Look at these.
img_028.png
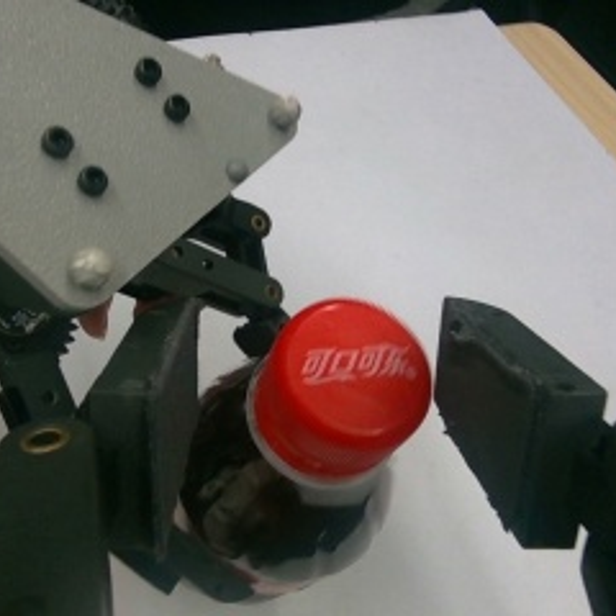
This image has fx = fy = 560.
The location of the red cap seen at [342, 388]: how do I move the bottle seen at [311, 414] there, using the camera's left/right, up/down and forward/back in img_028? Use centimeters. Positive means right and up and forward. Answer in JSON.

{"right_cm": 0.5, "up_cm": 0.5, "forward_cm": -0.5}

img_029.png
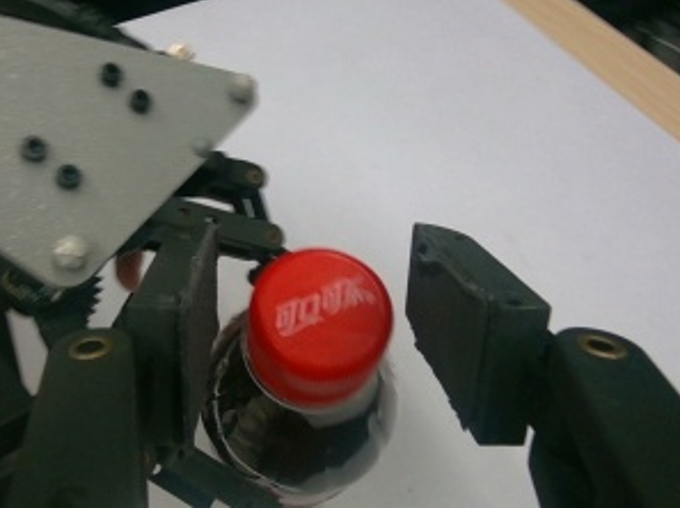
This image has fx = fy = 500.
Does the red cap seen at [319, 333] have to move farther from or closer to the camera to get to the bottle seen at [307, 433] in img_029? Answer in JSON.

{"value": "farther"}

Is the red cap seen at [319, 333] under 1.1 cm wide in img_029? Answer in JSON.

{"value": false}

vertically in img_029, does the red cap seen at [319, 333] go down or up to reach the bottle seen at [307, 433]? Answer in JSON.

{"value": "down"}

